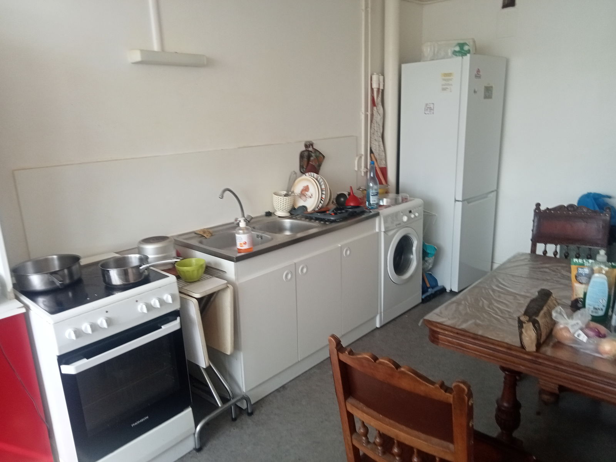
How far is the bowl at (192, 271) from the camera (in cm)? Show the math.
Opposite edges: (174, 266), (205, 266)
Physical span ≈ 14.8 cm
Span in pixels = 205 − 174 = 31 px
Focal length ≈ 500 px
Depth = focal length × physical span / span in pixels = 500 × 14.8 / 31 = 238.7 cm
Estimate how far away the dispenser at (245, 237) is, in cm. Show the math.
Opposite edges: (241, 217), (245, 252)
Physical span ≈ 17.9 cm
Span in pixels = √((245 − 241)² + (252 − 217)²) = 35 px
Depth = focal length × physical span / span in pixels = 500 × 17.9 / 35 = 255.7 cm
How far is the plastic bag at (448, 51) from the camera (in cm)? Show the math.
Opposite edges: (421, 52), (475, 46)
Physical span ≈ 42.3 cm
Span in pixels = √((475 − 421)² + (52 − 46)²) = 54 px
Depth = focal length × physical span / span in pixels = 500 × 42.3 / 54 = 391.7 cm
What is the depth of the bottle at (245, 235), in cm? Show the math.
Opposite edges: (241, 217), (245, 252)
Physical span ≈ 17.9 cm
Span in pixels = √((245 − 241)² + (252 − 217)²) = 35 px
Depth = focal length × physical span / span in pixels = 500 × 17.9 / 35 = 255.7 cm
